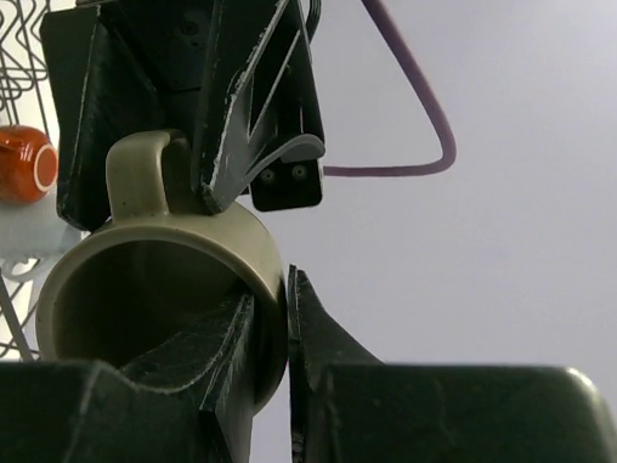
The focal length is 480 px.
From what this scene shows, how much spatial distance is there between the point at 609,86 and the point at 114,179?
81.0 cm

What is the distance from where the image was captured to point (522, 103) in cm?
71.4

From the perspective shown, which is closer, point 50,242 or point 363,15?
point 50,242

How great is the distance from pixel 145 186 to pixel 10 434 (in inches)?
3.68

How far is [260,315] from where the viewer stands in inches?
4.58

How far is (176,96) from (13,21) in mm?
484

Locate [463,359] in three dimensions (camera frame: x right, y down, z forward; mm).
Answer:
(208, 172, 656)

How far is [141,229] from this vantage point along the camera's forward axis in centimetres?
11.1

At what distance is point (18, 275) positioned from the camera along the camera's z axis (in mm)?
507

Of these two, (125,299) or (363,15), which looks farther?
(363,15)

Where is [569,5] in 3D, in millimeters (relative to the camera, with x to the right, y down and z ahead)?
(405, -352, 742)

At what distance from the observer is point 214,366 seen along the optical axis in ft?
0.242

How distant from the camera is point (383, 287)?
66.8cm

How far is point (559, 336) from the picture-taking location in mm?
663

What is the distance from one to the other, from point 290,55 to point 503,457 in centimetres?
16.5

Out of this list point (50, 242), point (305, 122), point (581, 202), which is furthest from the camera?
point (581, 202)

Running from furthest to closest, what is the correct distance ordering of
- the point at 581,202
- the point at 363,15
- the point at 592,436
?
the point at 363,15, the point at 581,202, the point at 592,436

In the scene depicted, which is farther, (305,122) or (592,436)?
(305,122)

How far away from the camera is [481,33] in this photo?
72.9 cm

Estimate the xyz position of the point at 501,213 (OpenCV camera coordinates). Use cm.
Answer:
(27.4, -2.6, 69.0)

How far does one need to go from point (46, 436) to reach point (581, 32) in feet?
2.918

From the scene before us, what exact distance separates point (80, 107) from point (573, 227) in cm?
70.6

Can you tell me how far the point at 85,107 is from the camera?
0.138 m
